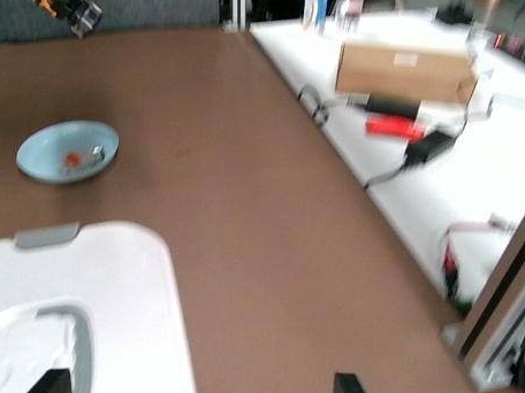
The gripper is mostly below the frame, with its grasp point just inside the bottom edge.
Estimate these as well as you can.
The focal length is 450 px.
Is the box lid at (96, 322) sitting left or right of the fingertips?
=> left
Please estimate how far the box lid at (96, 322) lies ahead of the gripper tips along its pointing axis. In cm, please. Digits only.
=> 21.3
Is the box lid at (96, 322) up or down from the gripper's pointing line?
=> down
